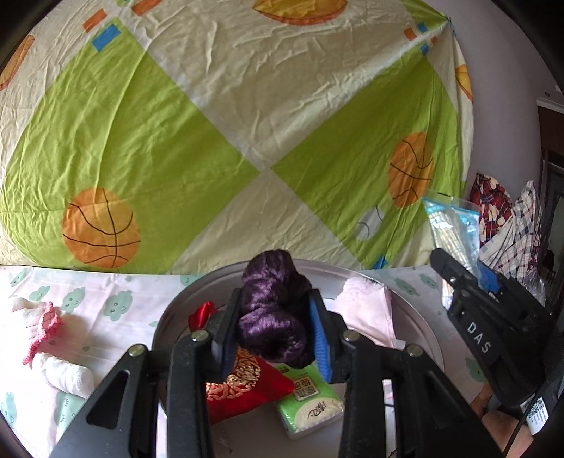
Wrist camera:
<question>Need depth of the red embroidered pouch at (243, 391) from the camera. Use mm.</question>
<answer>Approximately 119mm.</answer>
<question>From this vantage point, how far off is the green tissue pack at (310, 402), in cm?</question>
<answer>The green tissue pack at (310, 402) sits about 13.4cm away.</answer>
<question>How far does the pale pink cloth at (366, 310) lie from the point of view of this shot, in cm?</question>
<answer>Close to 21.3cm.</answer>
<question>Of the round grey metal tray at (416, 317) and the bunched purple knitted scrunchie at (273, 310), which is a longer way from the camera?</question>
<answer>I think the round grey metal tray.</answer>
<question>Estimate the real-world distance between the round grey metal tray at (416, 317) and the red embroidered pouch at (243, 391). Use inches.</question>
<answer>Straight line: 7.8in.</answer>
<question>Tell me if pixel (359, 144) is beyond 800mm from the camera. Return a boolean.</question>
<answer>False</answer>
